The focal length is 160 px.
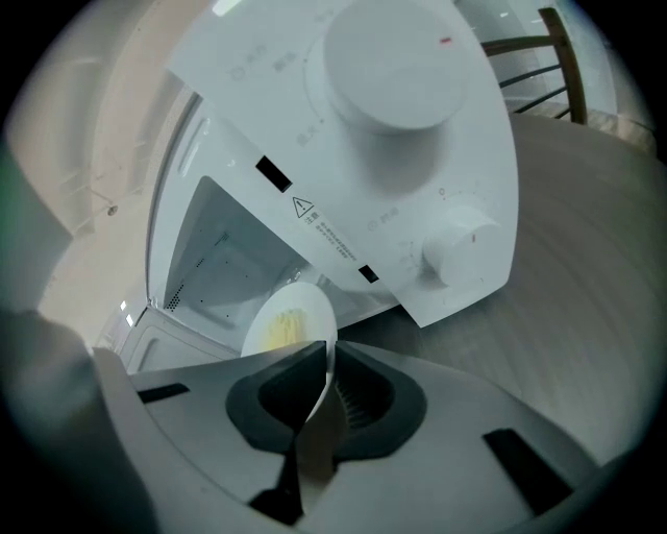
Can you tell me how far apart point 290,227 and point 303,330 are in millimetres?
93

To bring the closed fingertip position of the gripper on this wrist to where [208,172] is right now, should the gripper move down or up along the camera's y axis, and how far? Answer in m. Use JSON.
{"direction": "up", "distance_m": 0.113}

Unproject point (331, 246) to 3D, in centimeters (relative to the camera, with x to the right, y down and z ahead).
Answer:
(0.1, -1.5, 11.6)

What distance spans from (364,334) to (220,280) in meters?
0.353

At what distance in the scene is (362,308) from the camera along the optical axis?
0.177m

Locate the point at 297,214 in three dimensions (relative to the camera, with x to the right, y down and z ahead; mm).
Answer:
(-22, -35, 98)

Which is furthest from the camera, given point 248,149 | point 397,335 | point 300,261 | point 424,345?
point 300,261

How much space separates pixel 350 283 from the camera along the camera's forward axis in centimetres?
14.6

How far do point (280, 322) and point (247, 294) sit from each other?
0.286m

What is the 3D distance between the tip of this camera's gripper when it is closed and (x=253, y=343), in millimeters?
110

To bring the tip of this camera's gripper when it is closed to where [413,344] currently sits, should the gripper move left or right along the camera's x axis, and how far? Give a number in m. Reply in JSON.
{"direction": "right", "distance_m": 0.099}

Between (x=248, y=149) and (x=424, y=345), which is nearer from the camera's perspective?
(x=248, y=149)

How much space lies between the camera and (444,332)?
0.141 meters

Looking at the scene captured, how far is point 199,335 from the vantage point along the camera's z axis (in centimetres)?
24.6

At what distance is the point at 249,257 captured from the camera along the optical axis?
425mm

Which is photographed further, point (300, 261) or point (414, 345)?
point (300, 261)

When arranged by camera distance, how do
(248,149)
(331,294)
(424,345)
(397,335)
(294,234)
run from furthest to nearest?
(331,294) > (397,335) > (424,345) > (294,234) > (248,149)

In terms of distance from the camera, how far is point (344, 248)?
11.6 cm

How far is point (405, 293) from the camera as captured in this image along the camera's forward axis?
0.110m

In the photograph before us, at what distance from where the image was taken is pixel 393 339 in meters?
0.175

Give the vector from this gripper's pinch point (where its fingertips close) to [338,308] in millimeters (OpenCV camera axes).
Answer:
(16, -1, 92)

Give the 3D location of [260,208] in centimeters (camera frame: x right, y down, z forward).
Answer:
(-4.7, -3.9, 9.5)

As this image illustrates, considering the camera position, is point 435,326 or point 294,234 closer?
point 294,234

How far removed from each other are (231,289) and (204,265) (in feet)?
0.294

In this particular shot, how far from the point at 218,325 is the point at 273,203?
0.327 metres

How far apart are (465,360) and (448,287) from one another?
0.284ft

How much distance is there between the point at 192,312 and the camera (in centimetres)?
25.1
